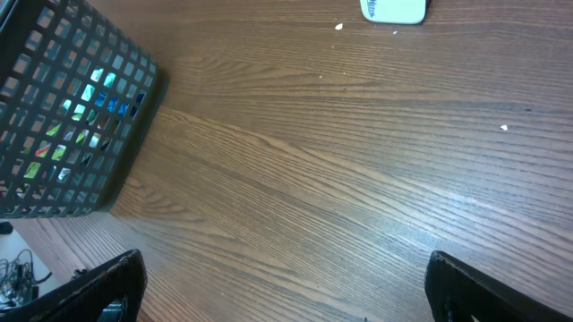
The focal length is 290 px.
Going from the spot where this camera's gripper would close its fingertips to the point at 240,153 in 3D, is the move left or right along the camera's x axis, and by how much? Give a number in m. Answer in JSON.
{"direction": "left", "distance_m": 0.072}

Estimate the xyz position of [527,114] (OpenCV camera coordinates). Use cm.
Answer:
(27.0, -5.1, 31.7)

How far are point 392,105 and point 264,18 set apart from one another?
31.2cm

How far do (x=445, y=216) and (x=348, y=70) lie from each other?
24.3 cm

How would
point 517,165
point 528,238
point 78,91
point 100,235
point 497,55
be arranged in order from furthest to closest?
point 100,235, point 78,91, point 497,55, point 517,165, point 528,238

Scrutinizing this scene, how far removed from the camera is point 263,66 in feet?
1.693

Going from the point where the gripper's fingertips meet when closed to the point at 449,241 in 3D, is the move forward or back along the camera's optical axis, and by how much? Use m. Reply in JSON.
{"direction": "forward", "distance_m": 0.223}

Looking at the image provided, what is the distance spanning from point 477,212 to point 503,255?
0.154 feet

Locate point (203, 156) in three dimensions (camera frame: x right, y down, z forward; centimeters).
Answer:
(-14.4, -0.5, 52.3)

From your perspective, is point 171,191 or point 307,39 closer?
point 307,39

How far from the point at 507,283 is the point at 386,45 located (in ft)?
1.070

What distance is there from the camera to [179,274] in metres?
0.476

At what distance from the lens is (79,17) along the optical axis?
1.451 ft

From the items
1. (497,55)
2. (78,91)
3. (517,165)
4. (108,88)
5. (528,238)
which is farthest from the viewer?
(108,88)

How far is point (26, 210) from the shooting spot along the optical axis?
466 millimetres

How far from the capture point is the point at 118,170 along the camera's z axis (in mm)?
583

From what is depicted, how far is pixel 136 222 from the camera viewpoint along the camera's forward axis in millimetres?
557

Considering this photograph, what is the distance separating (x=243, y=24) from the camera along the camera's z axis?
57.2cm

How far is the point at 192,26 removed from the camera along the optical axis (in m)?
0.649

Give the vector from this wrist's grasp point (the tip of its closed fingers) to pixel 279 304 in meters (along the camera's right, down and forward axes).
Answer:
(-0.005, 0.159, 0.291)

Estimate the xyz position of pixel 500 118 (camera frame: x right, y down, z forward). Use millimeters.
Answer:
(247, -47, 328)

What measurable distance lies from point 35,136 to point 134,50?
0.220 m

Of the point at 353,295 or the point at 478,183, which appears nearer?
the point at 478,183

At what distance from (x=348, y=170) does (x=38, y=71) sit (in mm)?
466

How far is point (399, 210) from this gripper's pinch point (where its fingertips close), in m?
0.293

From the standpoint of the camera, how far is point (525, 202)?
0.976 ft
